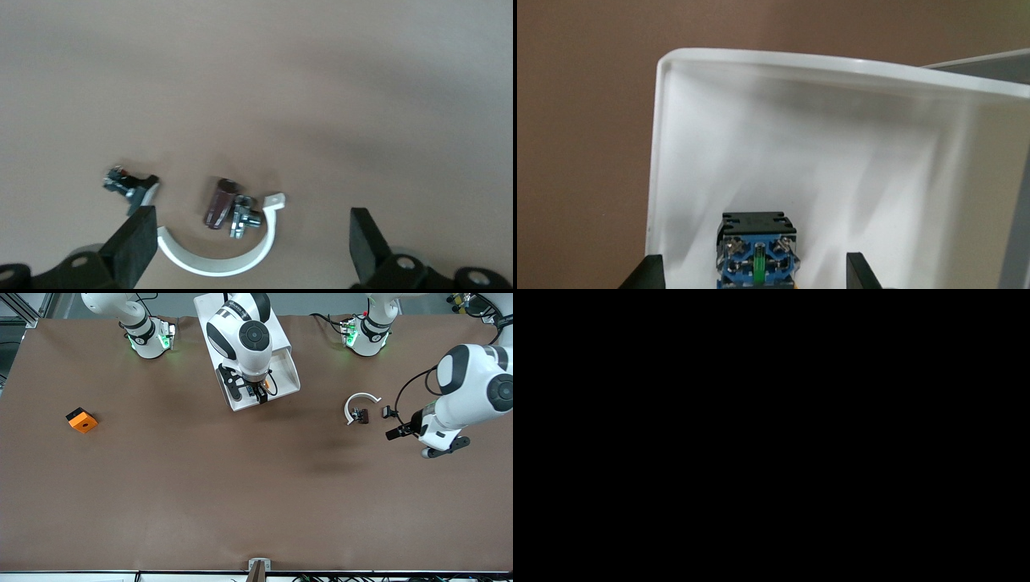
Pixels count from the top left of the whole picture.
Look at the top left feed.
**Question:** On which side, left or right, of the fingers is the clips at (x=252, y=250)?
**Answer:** Left.

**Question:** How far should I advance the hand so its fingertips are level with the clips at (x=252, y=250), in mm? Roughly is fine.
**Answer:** 283 mm.

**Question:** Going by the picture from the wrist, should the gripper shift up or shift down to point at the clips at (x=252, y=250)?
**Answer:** Down.

